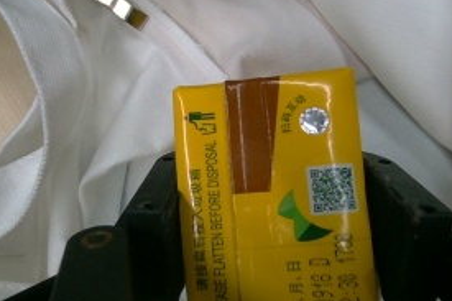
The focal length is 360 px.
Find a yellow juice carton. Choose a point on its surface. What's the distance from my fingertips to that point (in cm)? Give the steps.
Where the fingertips would meet: at (264, 170), depth ≈ 11.2 cm
Yellow juice carton: at (252, 119), depth ≈ 6.7 cm
Forward = object depth − fingertip depth = 6.7 − 11.2 = -4.5 cm
Right of the fingertips ≈ -0.6 cm
Down from the fingertips ≈ -1.2 cm
Straight-line distance = √(forward² + right² + down²) = √((-4.5)² + (-0.6)² + (-1.2)²) = 4.7 cm
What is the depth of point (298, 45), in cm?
17.1
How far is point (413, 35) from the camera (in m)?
0.160
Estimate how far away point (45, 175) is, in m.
0.130
